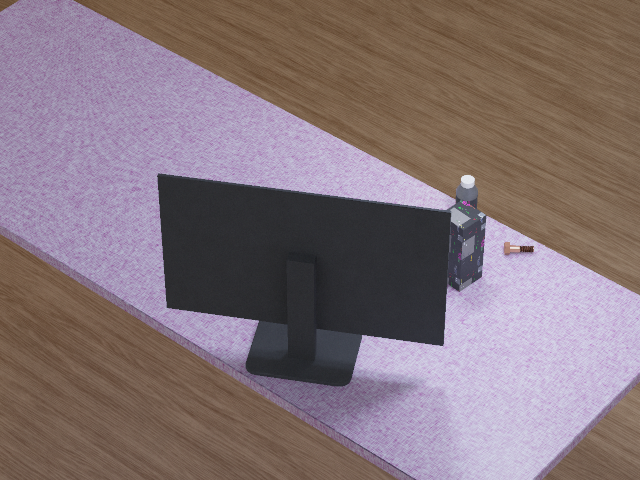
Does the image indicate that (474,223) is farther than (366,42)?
No

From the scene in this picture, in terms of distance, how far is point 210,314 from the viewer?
13.706 feet

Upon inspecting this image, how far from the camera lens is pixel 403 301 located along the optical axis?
3.94 m

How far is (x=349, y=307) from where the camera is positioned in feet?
13.05

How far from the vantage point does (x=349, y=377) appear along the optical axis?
4.03m

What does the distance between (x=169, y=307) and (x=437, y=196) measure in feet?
2.40

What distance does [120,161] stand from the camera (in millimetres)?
4556

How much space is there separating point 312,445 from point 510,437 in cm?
98.7

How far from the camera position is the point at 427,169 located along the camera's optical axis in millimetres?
5596

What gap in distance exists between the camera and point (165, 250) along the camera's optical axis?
3.97m

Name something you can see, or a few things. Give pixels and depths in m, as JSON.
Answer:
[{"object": "monitor", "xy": [305, 271], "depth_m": 3.898}]

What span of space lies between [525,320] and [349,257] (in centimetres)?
48.4

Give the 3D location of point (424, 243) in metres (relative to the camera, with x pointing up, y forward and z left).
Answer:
(-0.007, 3.824, -0.202)

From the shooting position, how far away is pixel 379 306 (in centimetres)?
395.9

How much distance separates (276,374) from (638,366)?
2.435ft

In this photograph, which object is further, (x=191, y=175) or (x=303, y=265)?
(x=191, y=175)

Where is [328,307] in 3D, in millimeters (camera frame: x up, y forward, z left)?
(-136, 3988, -17)

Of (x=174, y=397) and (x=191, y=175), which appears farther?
(x=174, y=397)
